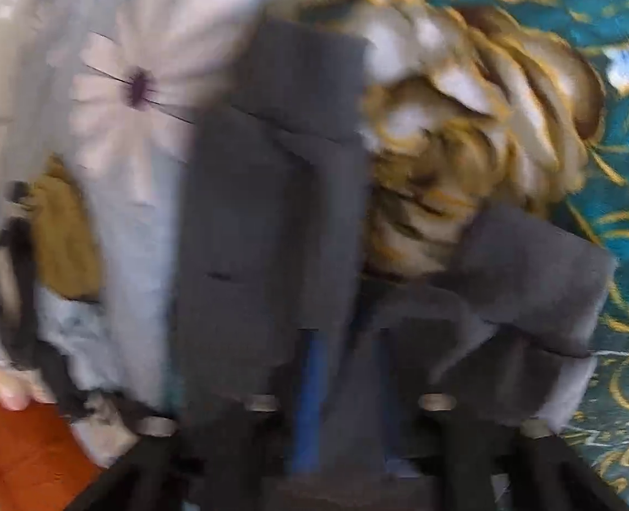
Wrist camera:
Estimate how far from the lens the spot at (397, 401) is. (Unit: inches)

3.3 inches

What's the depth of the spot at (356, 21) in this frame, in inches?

6.6 inches

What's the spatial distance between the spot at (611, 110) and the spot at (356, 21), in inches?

6.0 inches

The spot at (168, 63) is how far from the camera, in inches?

7.5 inches

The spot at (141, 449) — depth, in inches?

2.6 inches

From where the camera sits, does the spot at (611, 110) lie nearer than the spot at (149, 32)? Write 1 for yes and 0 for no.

1

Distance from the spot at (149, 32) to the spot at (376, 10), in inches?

6.3 inches

